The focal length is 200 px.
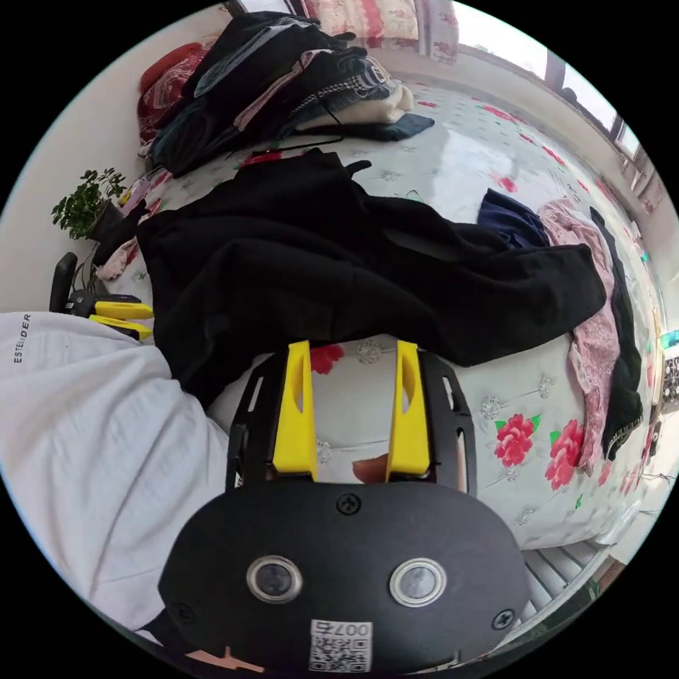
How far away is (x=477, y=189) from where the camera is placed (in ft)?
1.170

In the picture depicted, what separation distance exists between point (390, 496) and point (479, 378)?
32.1cm

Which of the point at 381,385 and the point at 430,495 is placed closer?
the point at 430,495

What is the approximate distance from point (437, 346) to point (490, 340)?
10.0 centimetres

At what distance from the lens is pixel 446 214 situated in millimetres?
350

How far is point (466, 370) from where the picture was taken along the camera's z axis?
28.5 cm

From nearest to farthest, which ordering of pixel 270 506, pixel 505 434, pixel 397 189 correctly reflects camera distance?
pixel 270 506 < pixel 505 434 < pixel 397 189

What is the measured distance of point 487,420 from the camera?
263 millimetres

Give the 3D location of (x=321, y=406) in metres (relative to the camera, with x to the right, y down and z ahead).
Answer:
(-0.028, 0.103, 0.302)

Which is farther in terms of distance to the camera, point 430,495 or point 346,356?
point 346,356

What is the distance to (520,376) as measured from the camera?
267 millimetres

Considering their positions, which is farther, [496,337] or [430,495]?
[496,337]

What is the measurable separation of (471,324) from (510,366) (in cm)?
11.2

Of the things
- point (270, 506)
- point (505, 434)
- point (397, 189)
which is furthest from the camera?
point (397, 189)

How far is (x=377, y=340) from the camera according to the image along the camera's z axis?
313 millimetres

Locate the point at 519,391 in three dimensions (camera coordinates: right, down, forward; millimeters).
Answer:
(317, 87, 263)

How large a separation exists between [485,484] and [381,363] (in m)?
0.289

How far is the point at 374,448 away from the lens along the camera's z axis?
0.277 metres

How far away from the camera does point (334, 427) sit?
0.291 metres

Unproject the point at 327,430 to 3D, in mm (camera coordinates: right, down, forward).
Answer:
(-19, 139, 291)

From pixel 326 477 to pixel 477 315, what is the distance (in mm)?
353

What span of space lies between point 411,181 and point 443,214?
128 mm

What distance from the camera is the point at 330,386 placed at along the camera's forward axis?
0.307 meters
